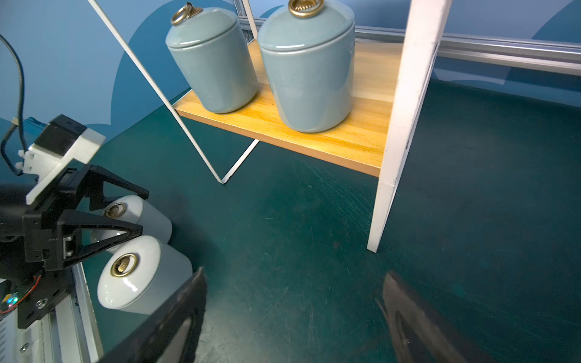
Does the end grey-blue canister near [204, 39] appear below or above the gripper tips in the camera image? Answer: Above
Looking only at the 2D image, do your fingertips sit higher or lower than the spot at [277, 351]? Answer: Higher
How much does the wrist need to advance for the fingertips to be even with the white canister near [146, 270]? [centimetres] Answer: Approx. 9.9 centimetres
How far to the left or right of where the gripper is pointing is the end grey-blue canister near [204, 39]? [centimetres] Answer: Left 8.2 centimetres
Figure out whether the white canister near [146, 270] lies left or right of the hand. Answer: Left
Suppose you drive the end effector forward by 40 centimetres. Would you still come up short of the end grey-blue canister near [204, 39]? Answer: No
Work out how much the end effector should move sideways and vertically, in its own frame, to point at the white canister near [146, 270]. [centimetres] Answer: Left 16.8 centimetres / down 11.4 centimetres
